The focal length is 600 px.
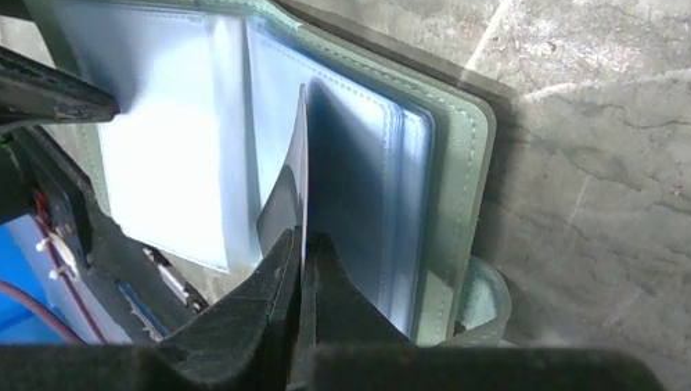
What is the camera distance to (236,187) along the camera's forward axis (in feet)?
0.663

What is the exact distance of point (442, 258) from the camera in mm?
143

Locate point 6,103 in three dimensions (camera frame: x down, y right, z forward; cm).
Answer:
(-2.9, -10.8, 18.6)

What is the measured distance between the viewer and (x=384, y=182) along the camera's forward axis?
0.470 feet

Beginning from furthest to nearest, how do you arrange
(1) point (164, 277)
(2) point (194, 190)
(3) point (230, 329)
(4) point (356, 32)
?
(1) point (164, 277), (2) point (194, 190), (4) point (356, 32), (3) point (230, 329)

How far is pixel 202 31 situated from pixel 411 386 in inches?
6.23

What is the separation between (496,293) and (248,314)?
69 mm

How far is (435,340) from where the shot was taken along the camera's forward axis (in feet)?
0.515

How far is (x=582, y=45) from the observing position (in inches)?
4.11

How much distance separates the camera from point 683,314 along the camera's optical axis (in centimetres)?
11.1

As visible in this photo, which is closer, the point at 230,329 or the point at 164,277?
the point at 230,329

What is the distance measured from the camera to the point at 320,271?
113mm

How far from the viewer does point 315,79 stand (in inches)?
5.90

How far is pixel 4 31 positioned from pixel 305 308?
39.6 cm

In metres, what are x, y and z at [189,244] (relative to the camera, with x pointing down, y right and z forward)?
(0.018, -0.059, 0.227)

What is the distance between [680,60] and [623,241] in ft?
0.118

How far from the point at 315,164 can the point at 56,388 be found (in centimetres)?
13.0

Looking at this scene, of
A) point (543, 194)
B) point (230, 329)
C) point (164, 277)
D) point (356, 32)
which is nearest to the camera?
point (230, 329)

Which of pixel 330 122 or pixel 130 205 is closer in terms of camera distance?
pixel 330 122

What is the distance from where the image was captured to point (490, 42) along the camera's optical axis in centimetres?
11.8

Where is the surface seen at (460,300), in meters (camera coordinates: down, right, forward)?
(0.025, 0.028, 0.149)

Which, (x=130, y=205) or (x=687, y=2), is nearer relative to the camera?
(x=687, y=2)
